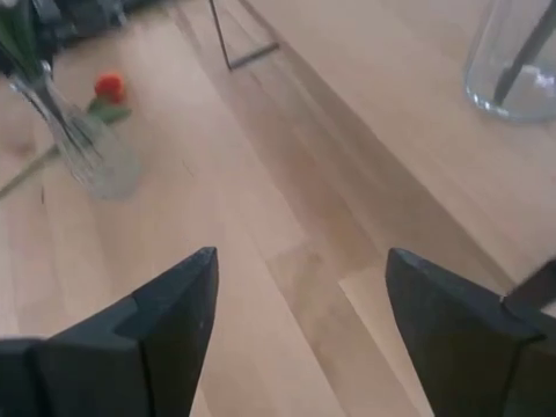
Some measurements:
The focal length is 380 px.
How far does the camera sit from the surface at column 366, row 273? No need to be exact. I'd say 0.33m.
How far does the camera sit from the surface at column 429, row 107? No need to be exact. I'd say 0.22m.
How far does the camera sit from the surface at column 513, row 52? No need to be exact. I'd say 0.19m.
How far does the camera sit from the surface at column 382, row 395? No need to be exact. I'd say 0.28m.
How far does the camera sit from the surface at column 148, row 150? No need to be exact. I'd say 0.43m.
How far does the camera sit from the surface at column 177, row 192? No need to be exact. I'd say 0.40m.
